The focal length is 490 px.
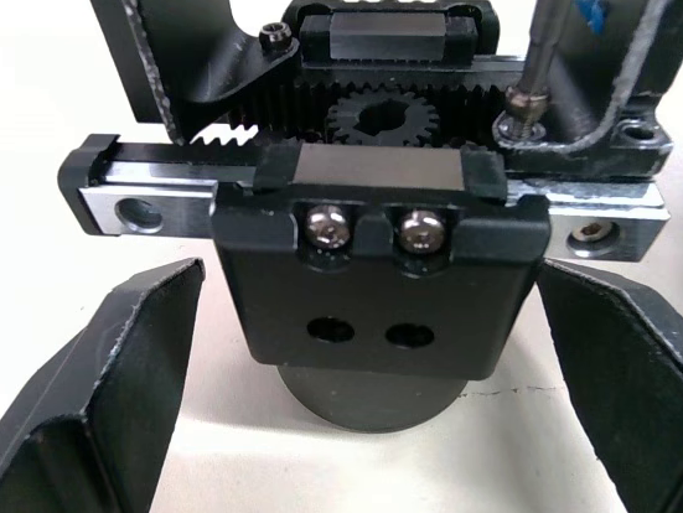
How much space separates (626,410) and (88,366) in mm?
75

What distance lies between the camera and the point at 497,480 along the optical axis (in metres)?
0.09

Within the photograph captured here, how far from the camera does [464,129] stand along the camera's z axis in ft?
0.27

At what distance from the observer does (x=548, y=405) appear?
10.3 cm

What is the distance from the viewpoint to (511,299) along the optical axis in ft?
0.20

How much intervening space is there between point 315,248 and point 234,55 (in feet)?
0.12

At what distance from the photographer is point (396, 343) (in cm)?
6.9

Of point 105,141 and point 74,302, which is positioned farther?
point 74,302

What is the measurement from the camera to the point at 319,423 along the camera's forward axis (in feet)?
0.34

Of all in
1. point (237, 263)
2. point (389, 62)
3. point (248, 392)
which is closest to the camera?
point (237, 263)

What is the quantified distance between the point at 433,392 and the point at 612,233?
0.04 m

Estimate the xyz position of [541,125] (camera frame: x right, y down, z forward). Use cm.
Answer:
(2.7, -1.8, 6.5)

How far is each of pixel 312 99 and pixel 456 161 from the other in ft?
0.10

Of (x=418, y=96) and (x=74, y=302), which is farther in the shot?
(x=74, y=302)

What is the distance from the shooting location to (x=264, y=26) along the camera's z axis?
0.08 m

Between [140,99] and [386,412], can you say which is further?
[386,412]

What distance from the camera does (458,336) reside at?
0.07 meters

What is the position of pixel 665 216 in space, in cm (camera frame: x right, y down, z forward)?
(4.1, -0.5, 6.2)

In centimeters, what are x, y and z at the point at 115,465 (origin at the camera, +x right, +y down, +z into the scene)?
(-2.9, 2.7, 6.2)

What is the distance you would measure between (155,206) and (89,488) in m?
0.04

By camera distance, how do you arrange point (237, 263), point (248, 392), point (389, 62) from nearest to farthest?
point (237, 263) < point (389, 62) < point (248, 392)

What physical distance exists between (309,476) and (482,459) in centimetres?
3.4

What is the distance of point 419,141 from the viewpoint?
0.231 feet
